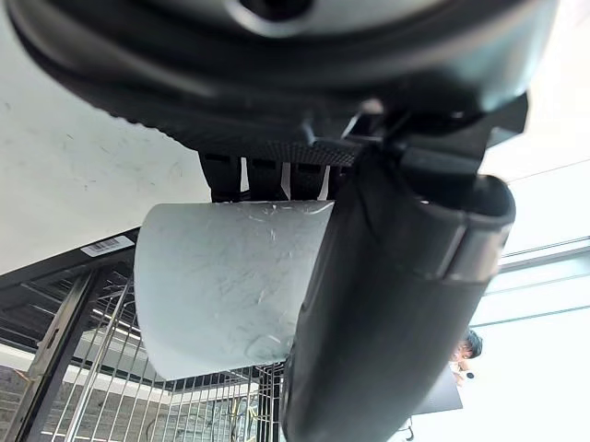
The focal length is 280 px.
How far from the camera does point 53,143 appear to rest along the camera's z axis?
0.647ft

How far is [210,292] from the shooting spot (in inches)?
3.83

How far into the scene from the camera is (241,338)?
0.096m

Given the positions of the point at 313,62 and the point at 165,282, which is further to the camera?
the point at 165,282

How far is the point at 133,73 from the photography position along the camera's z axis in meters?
0.048

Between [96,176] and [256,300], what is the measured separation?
0.683 ft

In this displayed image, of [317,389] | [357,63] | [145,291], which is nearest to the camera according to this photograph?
[357,63]

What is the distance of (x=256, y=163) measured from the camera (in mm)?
113

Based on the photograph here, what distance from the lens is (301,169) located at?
117 mm

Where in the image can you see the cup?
(220,275)

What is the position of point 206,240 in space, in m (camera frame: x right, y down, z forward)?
(-0.037, 0.003, 0.102)

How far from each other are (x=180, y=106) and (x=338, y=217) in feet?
0.127

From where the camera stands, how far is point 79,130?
19.1cm

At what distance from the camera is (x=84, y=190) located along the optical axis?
0.767 ft

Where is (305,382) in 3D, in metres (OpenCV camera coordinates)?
(-0.001, 0.039, 0.072)

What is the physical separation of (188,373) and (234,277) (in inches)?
1.40

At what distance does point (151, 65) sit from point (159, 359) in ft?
0.290

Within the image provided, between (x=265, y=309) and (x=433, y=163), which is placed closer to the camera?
(x=433, y=163)
